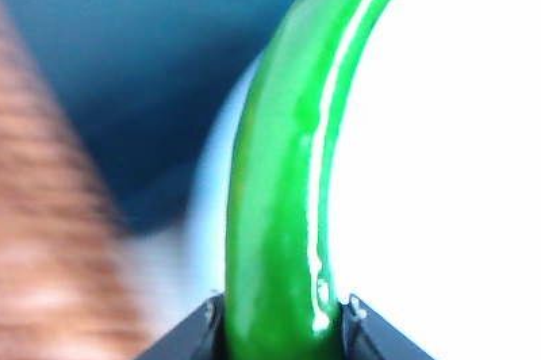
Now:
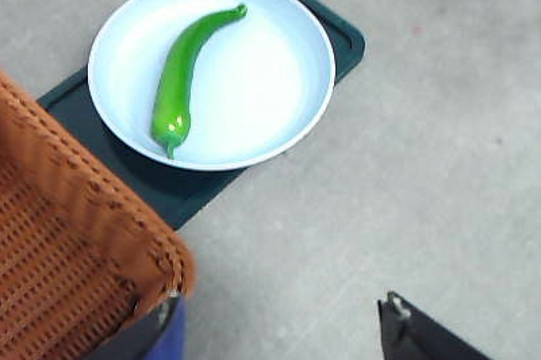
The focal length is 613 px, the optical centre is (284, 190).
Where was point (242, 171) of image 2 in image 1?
hidden
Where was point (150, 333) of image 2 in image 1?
on the gripper
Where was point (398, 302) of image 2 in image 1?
on the gripper
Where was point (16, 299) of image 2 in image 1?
out of view
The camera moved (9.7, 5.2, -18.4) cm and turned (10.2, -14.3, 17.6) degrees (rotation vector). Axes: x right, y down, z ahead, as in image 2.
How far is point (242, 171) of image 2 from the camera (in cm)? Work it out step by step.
In image 1: hidden, so can't triangulate
Depth: about 48.9 cm
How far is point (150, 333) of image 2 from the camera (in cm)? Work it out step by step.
In image 1: it moves with the camera, so can't triangulate
Depth: about 10.9 cm
